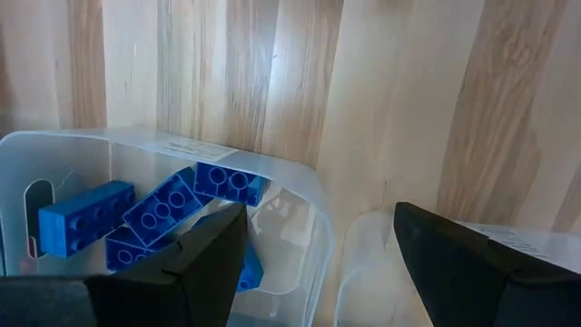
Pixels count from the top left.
fingertips to the blue block at column 77, row 221 (centimeters): 18
distance, fingertips to the blue brick at column 172, row 203 (centimeters): 16
